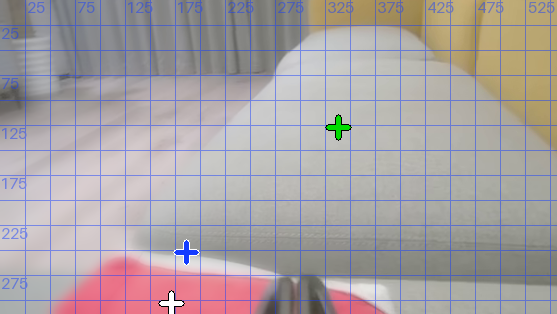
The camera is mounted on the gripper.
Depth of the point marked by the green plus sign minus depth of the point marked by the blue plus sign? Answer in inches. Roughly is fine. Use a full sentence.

The extra depth of the point marked by the green plus sign over the point marked by the blue plus sign is 8 inches.

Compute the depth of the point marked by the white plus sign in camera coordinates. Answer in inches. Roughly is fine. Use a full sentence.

Seen from the camera, the point marked by the white plus sign lies at a depth of 8 inches.

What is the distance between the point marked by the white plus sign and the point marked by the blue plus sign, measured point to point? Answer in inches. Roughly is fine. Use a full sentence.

Measured point to point, the point marked by the white plus sign and the point marked by the blue plus sign are 12 inches apart.

